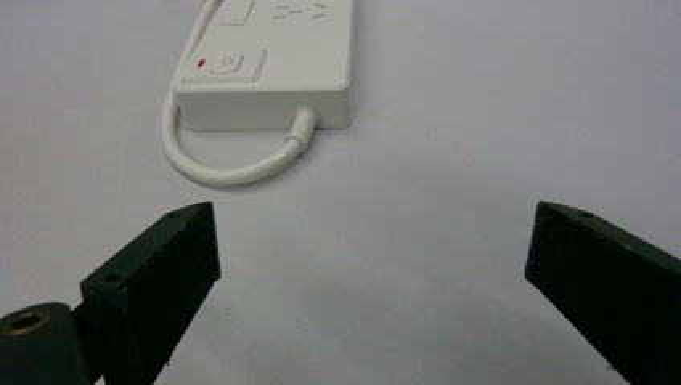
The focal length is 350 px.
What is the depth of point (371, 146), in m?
0.169
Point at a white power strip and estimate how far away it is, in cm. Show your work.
Pixel: (264, 77)
Edges: (172, 92), (349, 92)
Size in pixels = 349 − 172 = 177 px
True size ≈ 8.5 cm
Depth = focal length × true size / size in pixels = 350 × 8.5 / 177 = 16.8 cm
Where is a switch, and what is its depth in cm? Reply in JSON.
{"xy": [235, 20], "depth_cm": 20.6}
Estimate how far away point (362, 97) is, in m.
0.193
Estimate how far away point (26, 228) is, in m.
0.148
